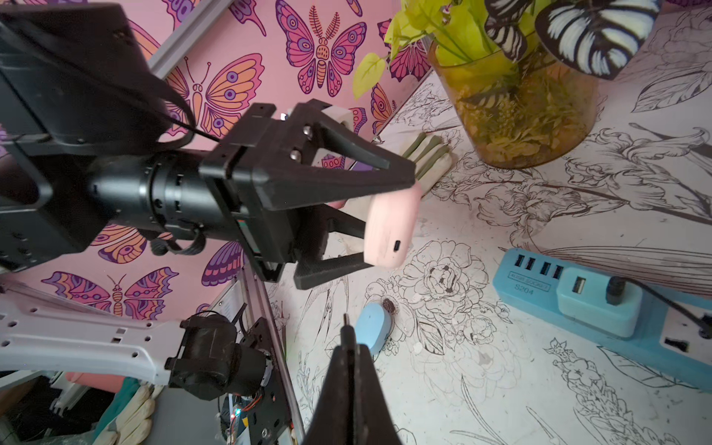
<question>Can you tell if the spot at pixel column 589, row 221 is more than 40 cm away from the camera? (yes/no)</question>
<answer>no</answer>
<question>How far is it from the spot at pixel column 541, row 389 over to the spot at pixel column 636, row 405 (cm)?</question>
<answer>My estimate is 5.6 cm.</answer>
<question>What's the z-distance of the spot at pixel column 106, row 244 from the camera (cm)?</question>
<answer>The camera is 53.3 cm from the spot at pixel column 106, row 244.</answer>
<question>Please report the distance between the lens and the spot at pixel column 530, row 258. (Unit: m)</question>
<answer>About 0.248 m.</answer>
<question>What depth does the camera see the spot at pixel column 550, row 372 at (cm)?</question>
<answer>It's roughly 21.9 cm from the lens.</answer>
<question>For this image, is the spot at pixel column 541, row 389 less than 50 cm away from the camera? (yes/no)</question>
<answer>yes</answer>
